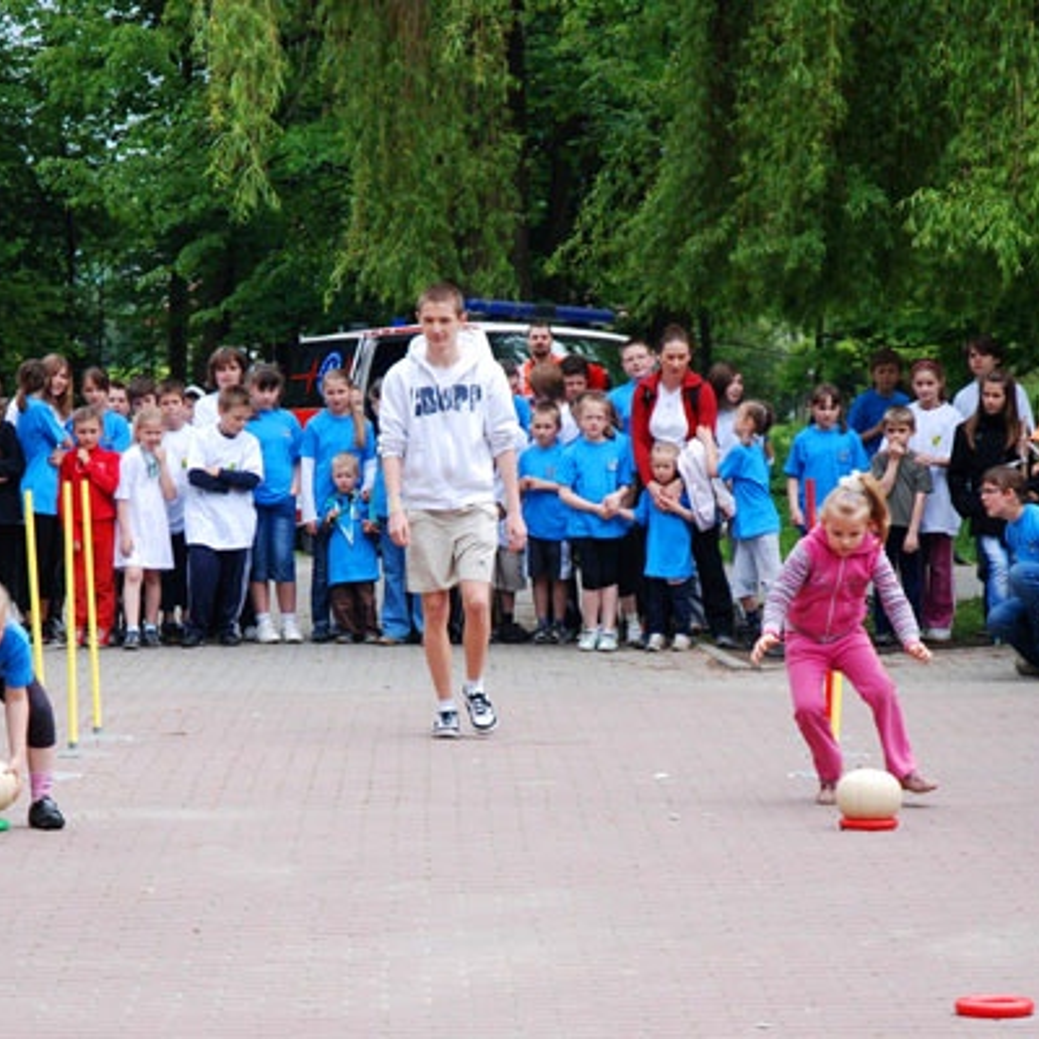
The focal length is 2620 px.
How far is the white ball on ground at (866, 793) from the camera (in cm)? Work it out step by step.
Edges: (835, 793), (906, 793)
Real span: about 26.3 cm
Apparent span = 906 - 835 = 71 px
Distance = focal length * real span / apparent span = 2620 * 26.3 / 71 = 970.5 cm
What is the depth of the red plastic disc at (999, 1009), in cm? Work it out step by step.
Edges: (953, 1007), (1035, 1007)
Real span: about 20.6 cm
Apparent span = 1035 - 953 = 82 px
Distance = focal length * real span / apparent span = 2620 * 20.6 / 82 = 658.2 cm
